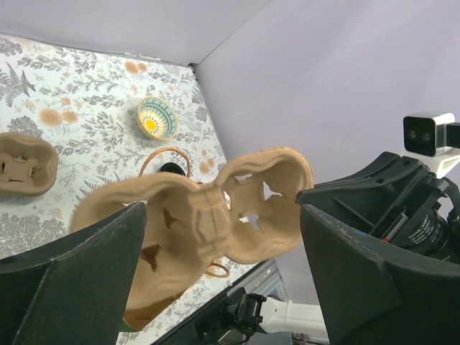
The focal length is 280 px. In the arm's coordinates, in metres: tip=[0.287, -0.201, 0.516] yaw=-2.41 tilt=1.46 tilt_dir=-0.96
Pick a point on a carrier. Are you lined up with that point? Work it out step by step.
Carrier: pixel (201, 215)
Going straight down, the gripper lands at: (2, 294)
Gap right in the image ~ 0.047 m
Gap up in the image ~ 0.029 m
Image right, in the arm's axes = (cos(yaw), sin(yaw)) = (cos(-2.41), sin(-2.41)) = (-0.744, -0.668)
Image up, in the arm's axes = (-sin(yaw), cos(yaw)) = (0.668, -0.744)
Move = gap right * image right + gap up * image up = 0.047 * (-0.744, -0.668) + 0.029 * (0.668, -0.744) = (-0.016, -0.053) m
New position = tip + move = (0.287, -0.201) + (-0.016, -0.053) = (0.271, -0.254) m
Length of the move = sqrt((-0.016)**2 + (-0.053)**2) = 0.055 m
Lined up (within 0.02 m)? 0.055 >= 0.02, so no
